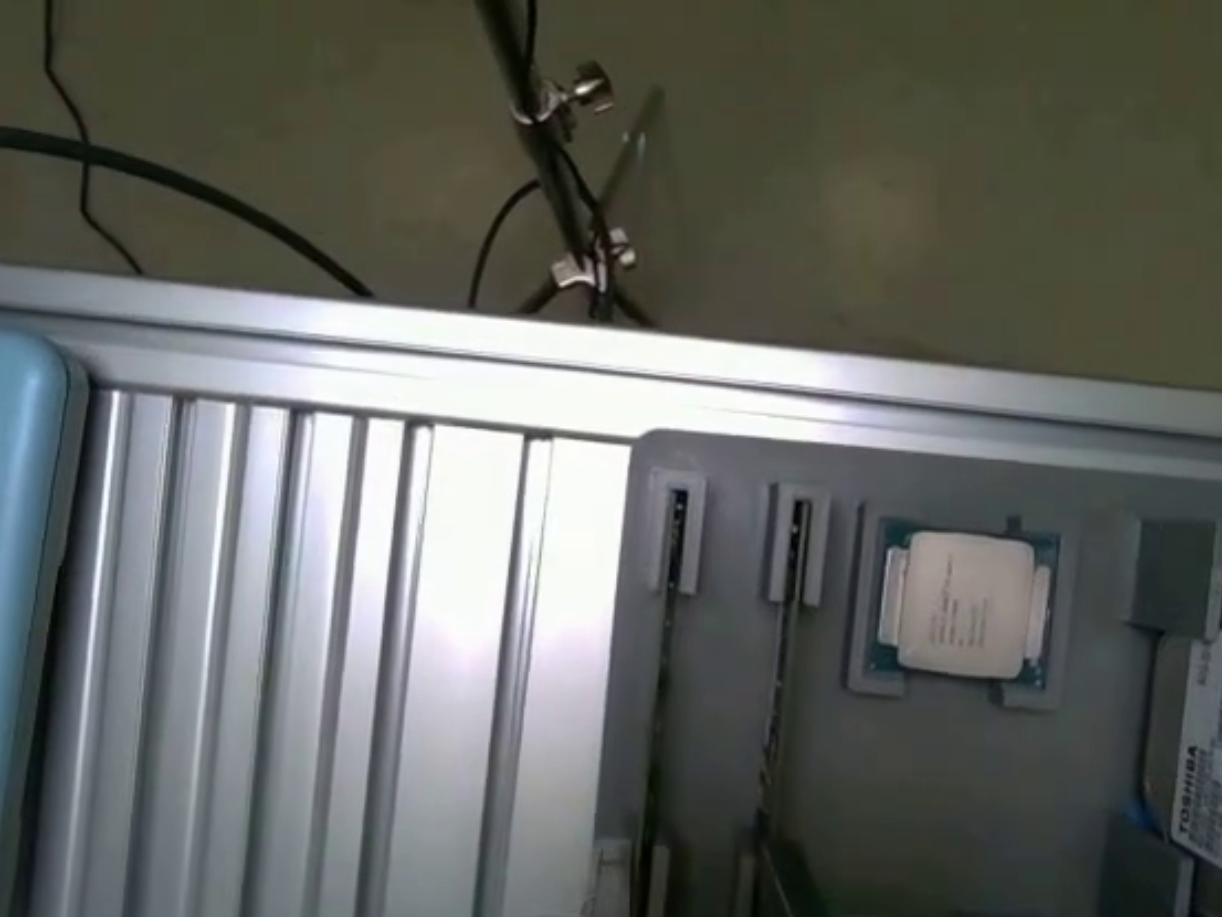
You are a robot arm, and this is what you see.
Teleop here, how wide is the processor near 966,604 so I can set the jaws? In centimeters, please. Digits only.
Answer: 5
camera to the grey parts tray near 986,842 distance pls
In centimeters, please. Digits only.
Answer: 27
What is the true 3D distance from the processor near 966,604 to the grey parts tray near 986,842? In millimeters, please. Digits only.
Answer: 79
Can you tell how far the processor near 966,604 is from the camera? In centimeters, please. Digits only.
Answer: 26
